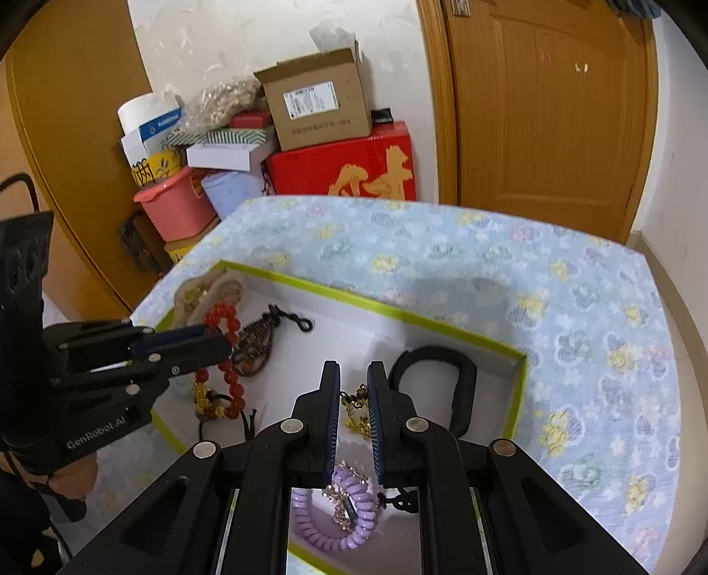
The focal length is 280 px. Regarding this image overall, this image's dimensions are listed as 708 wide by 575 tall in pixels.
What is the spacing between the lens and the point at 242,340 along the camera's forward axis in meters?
0.212

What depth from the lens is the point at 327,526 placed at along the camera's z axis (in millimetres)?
116

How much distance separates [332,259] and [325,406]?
0.684ft

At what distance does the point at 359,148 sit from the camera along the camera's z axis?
26.49 inches

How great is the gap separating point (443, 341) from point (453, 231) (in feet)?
0.495

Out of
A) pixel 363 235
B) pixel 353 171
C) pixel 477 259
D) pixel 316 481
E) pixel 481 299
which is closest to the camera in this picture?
pixel 316 481

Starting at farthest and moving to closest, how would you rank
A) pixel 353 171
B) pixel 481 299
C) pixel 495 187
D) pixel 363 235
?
pixel 495 187, pixel 353 171, pixel 363 235, pixel 481 299

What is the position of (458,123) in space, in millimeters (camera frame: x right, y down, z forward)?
(309, -490, 704)

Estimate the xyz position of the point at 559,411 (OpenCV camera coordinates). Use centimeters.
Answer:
(13.4, 7.9, 13.6)

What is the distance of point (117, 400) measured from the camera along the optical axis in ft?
0.266

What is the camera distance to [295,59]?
1.645 feet

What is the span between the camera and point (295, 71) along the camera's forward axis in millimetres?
532

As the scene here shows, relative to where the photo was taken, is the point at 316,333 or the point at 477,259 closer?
the point at 316,333

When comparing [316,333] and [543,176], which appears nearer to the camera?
[316,333]

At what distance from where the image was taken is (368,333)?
20.7 cm

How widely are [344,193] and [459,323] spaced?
655 mm

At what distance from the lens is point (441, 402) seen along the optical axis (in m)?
0.161

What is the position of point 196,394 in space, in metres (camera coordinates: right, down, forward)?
(-0.103, 0.069, 0.156)

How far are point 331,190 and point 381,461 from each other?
776 millimetres

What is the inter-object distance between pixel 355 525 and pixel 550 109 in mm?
1011

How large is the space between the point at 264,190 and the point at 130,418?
2.482 ft

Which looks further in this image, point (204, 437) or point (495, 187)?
point (495, 187)

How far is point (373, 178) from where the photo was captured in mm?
740
